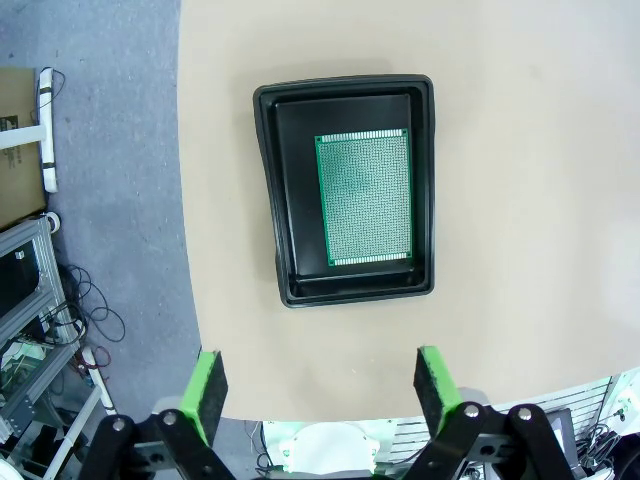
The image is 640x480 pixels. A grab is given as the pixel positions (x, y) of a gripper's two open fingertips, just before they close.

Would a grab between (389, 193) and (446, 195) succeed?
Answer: Yes

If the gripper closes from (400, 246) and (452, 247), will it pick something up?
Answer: No

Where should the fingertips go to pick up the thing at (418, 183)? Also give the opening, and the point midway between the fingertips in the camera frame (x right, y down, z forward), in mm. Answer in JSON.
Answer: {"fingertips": [[399, 188], [436, 186]], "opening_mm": 34, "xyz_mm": [86, -50, 304]}

